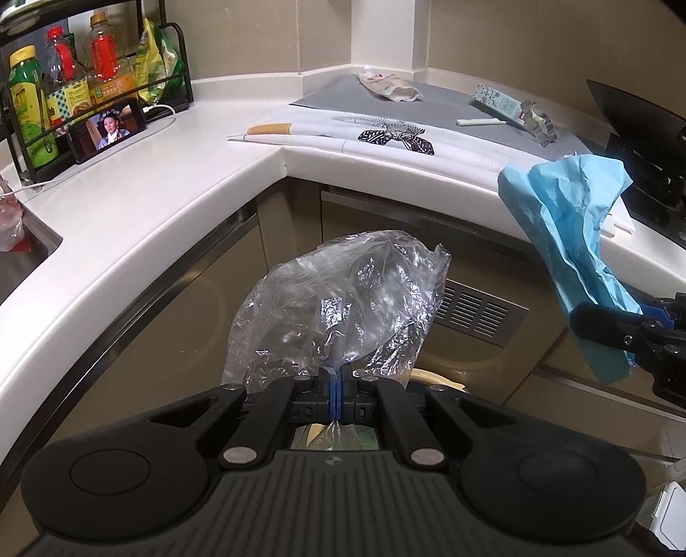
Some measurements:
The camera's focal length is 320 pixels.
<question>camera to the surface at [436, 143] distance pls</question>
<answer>I'd estimate 31.5 centimeters.</answer>
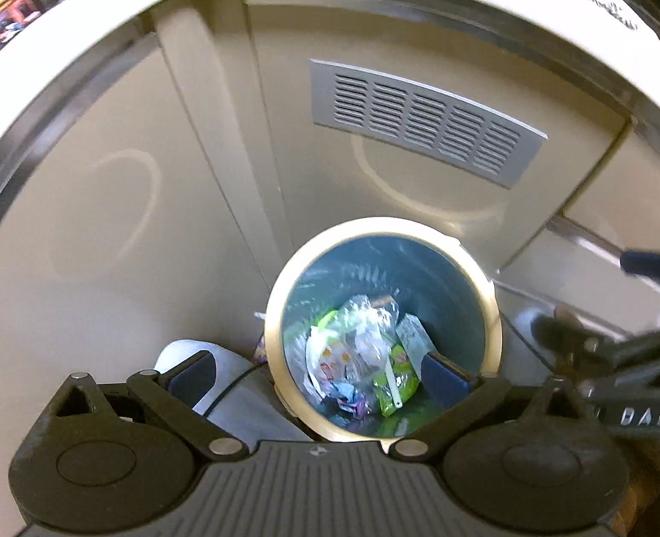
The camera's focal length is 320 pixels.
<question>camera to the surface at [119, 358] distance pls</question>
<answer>I'd estimate 27.6 centimeters.</answer>
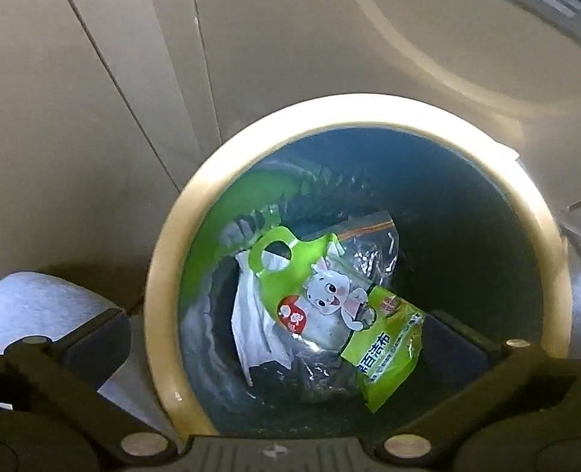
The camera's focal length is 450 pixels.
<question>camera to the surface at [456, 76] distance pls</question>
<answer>I'd estimate 29.0 centimeters.</answer>
